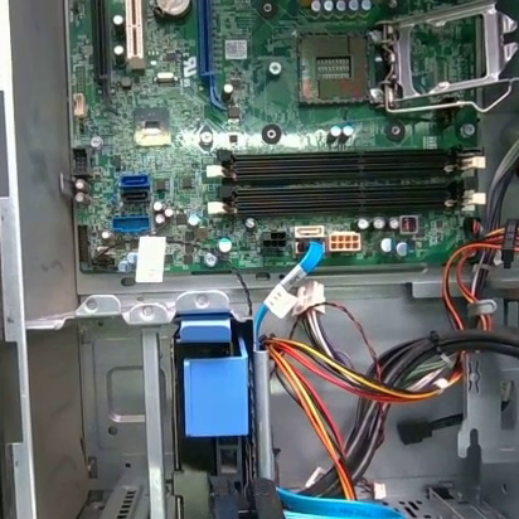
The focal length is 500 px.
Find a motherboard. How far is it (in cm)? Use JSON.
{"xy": [242, 132], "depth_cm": 29.8}
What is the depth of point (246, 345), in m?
0.175
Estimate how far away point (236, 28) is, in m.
0.296
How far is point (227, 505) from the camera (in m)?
0.137
